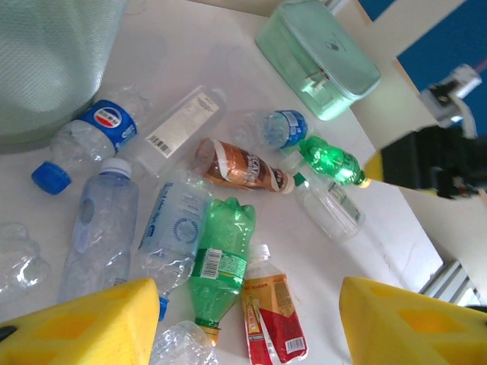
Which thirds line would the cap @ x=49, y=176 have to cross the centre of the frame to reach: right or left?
Right
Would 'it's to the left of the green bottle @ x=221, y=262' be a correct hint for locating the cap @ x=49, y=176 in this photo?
Yes
